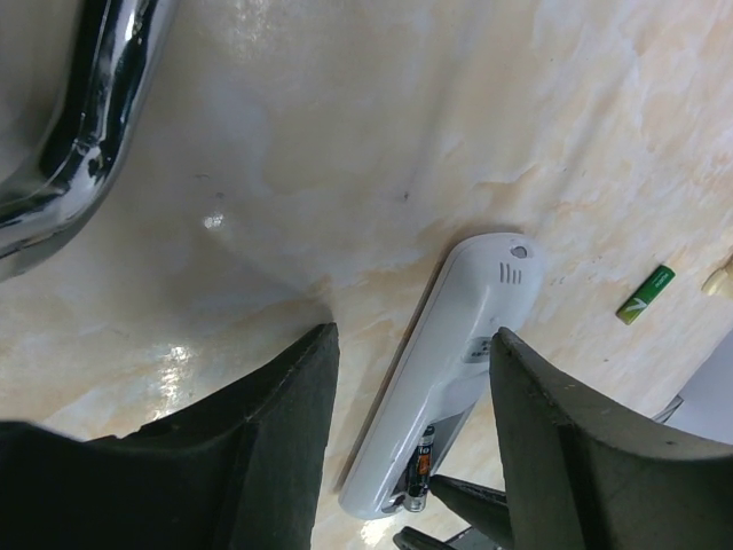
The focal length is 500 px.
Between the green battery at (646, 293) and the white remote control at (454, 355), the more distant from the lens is the green battery.
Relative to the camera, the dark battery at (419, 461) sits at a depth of 19.9 centimeters.
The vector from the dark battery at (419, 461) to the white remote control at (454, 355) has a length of 5.9 centimeters.
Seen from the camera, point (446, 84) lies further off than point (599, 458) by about 6.1 centimeters.
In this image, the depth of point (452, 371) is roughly 16.9 centimeters.
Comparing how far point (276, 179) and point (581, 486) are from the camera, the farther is point (276, 179).
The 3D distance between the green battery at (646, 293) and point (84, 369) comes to 29.7 centimeters.
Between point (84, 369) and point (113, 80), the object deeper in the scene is point (84, 369).
